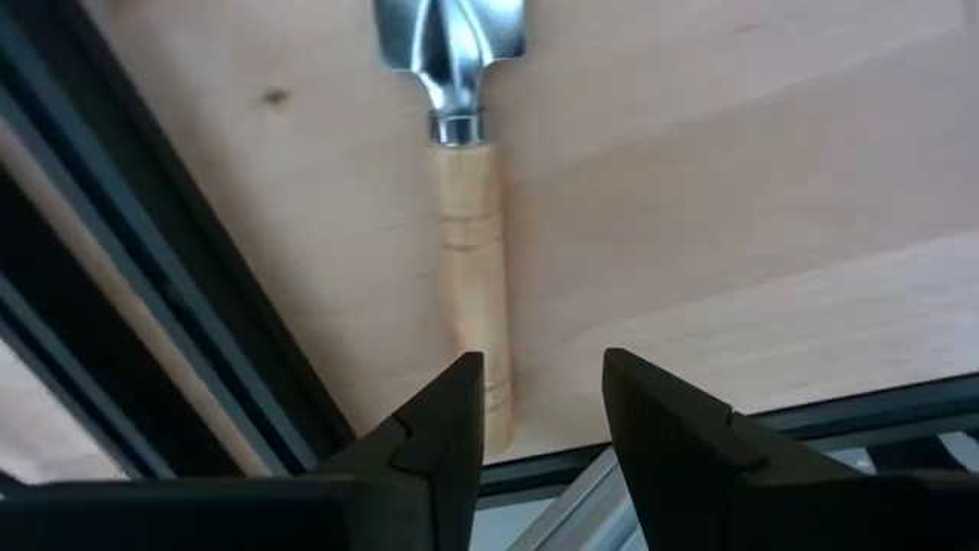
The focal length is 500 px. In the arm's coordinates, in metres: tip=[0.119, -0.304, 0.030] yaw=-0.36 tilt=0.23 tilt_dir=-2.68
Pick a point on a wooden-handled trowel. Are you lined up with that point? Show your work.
Wooden-handled trowel: pixel (447, 37)
Where the gripper would land: (549, 288)
Offset right in the image: about -0.025 m
Offset up in the image: about 0.064 m
Image right, in the arm's axes = (cos(yaw), sin(yaw)) = (cos(-0.36), sin(-0.36)) = (0.936, -0.352)
Image up, in the arm's axes = (-sin(yaw), cos(yaw)) = (0.352, 0.936)
Move = offset right * image right + offset up * image up = -0.025 * (0.936, -0.352) + 0.064 * (0.352, 0.936) = (-0.001, 0.069) m
Target = tip + move = (0.119, -0.304) + (-0.001, 0.069) = (0.118, -0.235) m
Length of the move = sqrt((-0.001)^2 + 0.069^2) = 0.069 m
Lined up (within 0.02 m)? 0.069 >= 0.02, so no
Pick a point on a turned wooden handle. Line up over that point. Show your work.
Turned wooden handle: pixel (464, 166)
Where the gripper would land: (549, 288)
Offset right in the image: about -0.022 m
Offset up in the image: about 0.036 m
Image right, in the arm's axes = (cos(yaw), sin(yaw)) = (cos(-0.36), sin(-0.36)) = (0.936, -0.352)
Image up, in the arm's axes = (-sin(yaw), cos(yaw)) = (0.352, 0.936)
Move = offset right * image right + offset up * image up = -0.022 * (0.936, -0.352) + 0.036 * (0.352, 0.936) = (-0.008, 0.041) m
Target = tip + move = (0.119, -0.304) + (-0.008, 0.041) = (0.111, -0.263) m
Length of the move = sqrt((-0.008)^2 + 0.041^2) = 0.042 m
Lined up already (within 0.02 m)? 0.042 >= 0.02, so no
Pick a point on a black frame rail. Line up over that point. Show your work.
Black frame rail: pixel (72, 109)
Where the gripper would land: (549, 288)
Offset right in the image: about -0.117 m
Offset up in the image: about 0.049 m
Image right, in the arm's axes = (cos(yaw), sin(yaw)) = (cos(-0.36), sin(-0.36)) = (0.936, -0.352)
Image up, in the arm's axes = (-sin(yaw), cos(yaw)) = (0.352, 0.936)
Move = offset right * image right + offset up * image up = -0.117 * (0.936, -0.352) + 0.049 * (0.352, 0.936) = (-0.092, 0.087) m
Target = tip + move = (0.119, -0.304) + (-0.092, 0.087) = (0.027, -0.217) m
Length of the move = sqrt((-0.092)^2 + 0.087^2) = 0.127 m
Lined up already (within 0.02 m)? 0.127 >= 0.02, so no
